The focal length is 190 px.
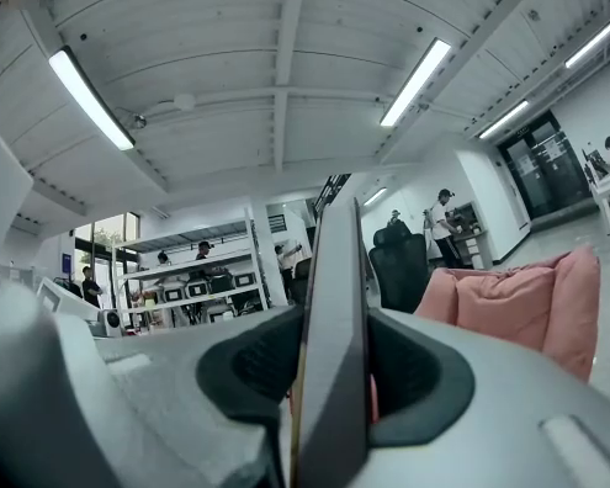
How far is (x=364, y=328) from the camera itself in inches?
3.61

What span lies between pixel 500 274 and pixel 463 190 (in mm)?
3597

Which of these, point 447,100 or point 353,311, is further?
point 447,100

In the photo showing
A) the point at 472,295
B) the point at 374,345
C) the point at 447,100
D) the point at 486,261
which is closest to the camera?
the point at 374,345

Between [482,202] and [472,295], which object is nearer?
[472,295]

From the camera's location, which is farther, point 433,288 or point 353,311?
point 433,288

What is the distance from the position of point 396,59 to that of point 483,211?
10.123ft

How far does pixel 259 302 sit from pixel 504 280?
2.391 meters

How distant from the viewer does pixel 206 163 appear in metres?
2.653

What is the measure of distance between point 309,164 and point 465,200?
10.529 ft

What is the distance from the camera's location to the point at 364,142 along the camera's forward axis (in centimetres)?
299.7

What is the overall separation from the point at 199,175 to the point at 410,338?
356.2 centimetres

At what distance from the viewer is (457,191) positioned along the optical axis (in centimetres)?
292.6

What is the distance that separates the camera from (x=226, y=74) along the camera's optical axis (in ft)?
4.443

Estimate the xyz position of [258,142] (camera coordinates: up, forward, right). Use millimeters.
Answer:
(1458, 2493, -729)

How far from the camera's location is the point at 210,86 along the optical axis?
143.9 centimetres

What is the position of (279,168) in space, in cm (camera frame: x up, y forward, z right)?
(126.4, 300.5, -46.4)

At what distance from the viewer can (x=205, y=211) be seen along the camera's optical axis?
3856mm

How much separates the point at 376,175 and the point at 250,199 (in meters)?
3.109

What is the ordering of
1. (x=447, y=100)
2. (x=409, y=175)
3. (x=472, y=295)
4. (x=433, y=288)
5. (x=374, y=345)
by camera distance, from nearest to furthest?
(x=374, y=345) < (x=472, y=295) < (x=433, y=288) < (x=447, y=100) < (x=409, y=175)

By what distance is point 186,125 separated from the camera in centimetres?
184.6

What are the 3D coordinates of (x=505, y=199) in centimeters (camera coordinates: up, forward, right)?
(89.7, 271.6, 457.9)

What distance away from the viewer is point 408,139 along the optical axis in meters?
3.024
